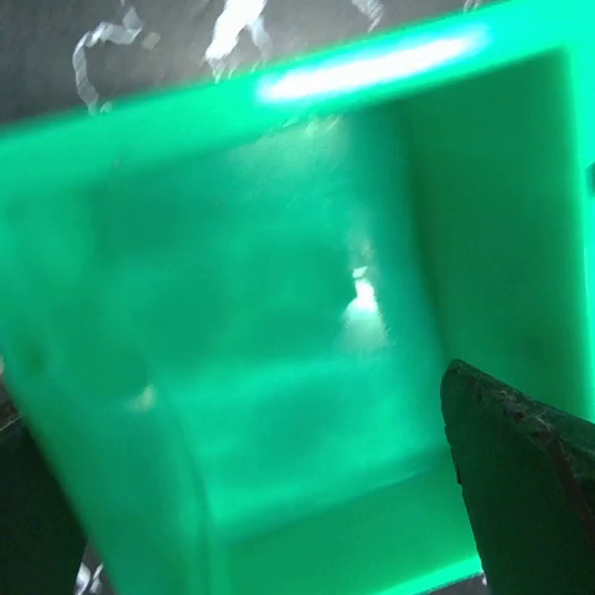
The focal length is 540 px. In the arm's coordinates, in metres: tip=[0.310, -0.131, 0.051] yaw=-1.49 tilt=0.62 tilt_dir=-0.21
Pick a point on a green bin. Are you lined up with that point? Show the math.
Green bin: at (267, 372)
Spot straight below the gripper: (260, 329)
Error right in the image: about 0.003 m
Error up in the image: about -0.016 m
Image right, in the arm's axes = (cos(yaw), sin(yaw)) = (cos(-1.49), sin(-1.49)) = (0.081, -0.997)
Image up, in the arm's axes = (-sin(yaw), cos(yaw)) = (0.997, 0.081)
Move = error right * image right + error up * image up = 0.003 * (0.081, -0.997) + (-0.016) * (0.997, 0.081) = (-0.016, -0.004) m
New position = tip + move = (0.310, -0.131) + (-0.016, -0.004) = (0.294, -0.135) m
Length of the move = sqrt((-0.016)^2 + (-0.004)^2) = 0.016 m
Lined up (within 0.02 m)? 0.016 < 0.02, so yes
